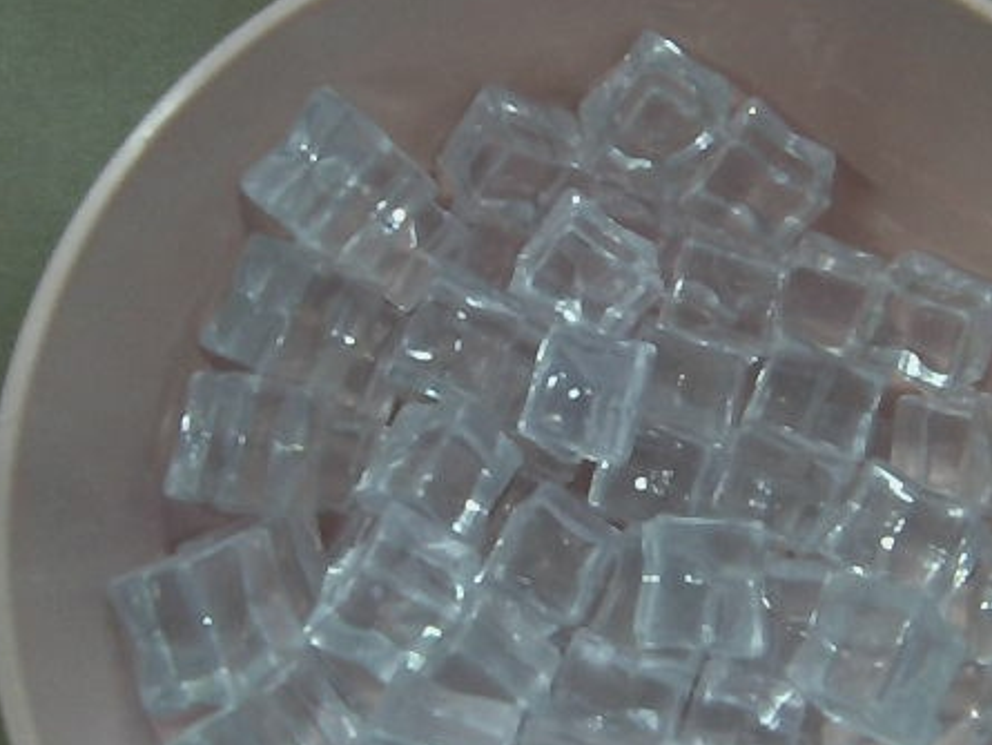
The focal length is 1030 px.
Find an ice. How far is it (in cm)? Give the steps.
Position in the image: (587, 380)
Edge pixels: (568, 457), (601, 334)
Span in the image = √((601 - 568)² + (457 - 334)²) = 127 px
Actual span ≈ 2.5 cm
Distance = focal length · actual span / span in the image = 1030 · 2.5 / 127 = 20.3 cm
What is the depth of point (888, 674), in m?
0.194
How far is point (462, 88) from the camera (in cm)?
20.3
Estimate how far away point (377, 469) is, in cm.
19.8
